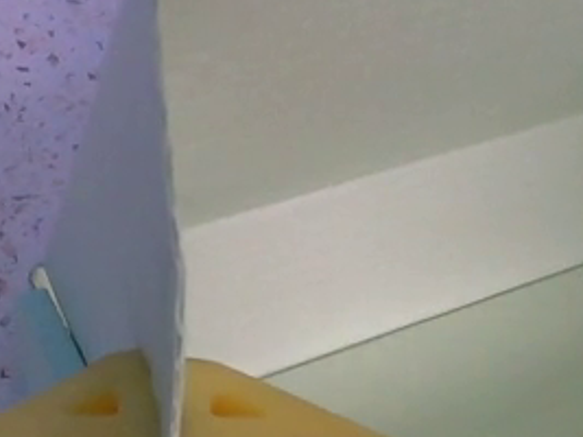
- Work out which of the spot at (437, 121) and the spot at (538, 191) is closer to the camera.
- The spot at (437, 121).
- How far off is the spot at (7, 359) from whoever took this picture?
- About 16.4 cm.
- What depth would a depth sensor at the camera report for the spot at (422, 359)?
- About 20.3 cm.
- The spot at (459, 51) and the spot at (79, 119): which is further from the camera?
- The spot at (79, 119).
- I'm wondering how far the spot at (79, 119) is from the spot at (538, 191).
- About 10.8 cm.
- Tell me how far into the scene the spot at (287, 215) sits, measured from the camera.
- About 17.6 cm.
